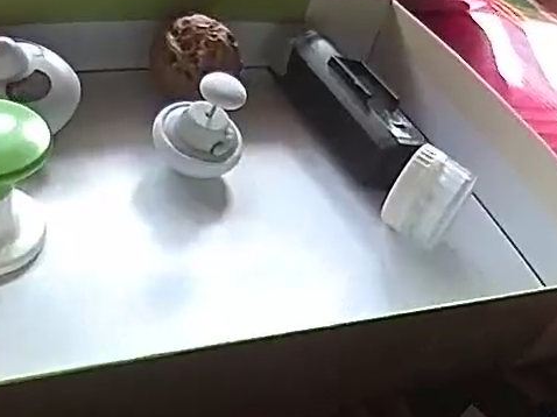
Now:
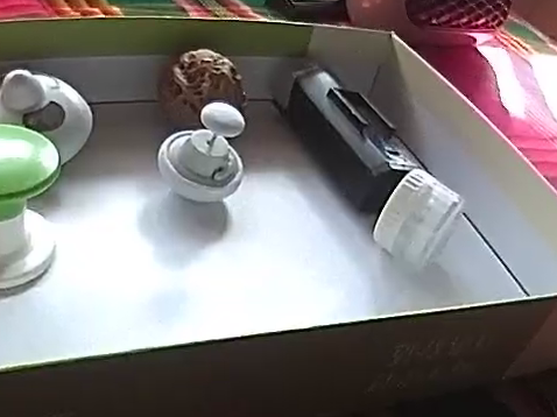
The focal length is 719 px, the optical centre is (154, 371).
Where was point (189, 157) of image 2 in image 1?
[186, 131]
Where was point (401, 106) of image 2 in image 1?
[403, 75]
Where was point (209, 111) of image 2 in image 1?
[208, 82]
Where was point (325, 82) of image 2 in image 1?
[325, 50]
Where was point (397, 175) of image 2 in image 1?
[406, 150]
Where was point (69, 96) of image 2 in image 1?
[55, 63]
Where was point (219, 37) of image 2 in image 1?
[212, 2]
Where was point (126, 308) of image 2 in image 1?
[124, 296]
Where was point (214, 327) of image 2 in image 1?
[219, 316]
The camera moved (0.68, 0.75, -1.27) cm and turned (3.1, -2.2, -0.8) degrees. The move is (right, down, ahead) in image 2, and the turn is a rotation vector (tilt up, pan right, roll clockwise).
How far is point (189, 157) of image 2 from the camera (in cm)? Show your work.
Match in image 1: (186, 131)
Lens distortion: too large to triangulate
Depth ≈ 20.3 cm
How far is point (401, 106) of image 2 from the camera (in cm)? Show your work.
Match in image 1: (403, 75)
Lens distortion: too large to triangulate
Depth ≈ 25.6 cm
